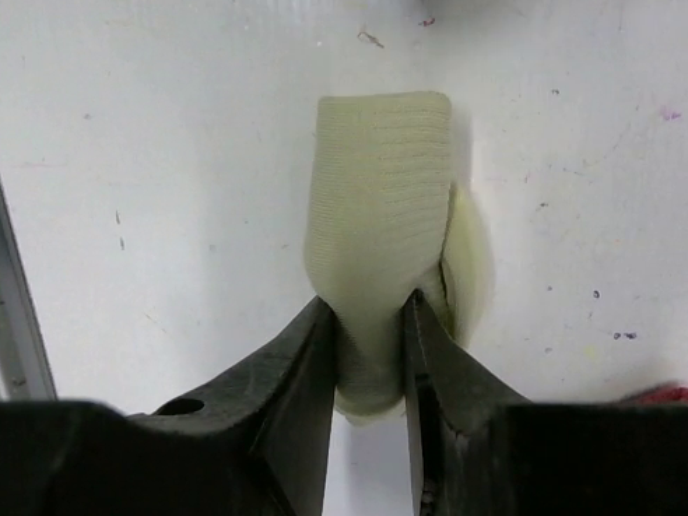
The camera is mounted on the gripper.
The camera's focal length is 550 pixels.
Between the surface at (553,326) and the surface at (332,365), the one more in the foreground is the surface at (332,365).
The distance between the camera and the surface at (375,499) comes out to 18.8 centimetres.
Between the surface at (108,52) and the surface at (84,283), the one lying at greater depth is the surface at (84,283).
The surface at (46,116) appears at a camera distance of 15.6 centimetres.
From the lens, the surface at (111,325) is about 17.8 centimetres away.
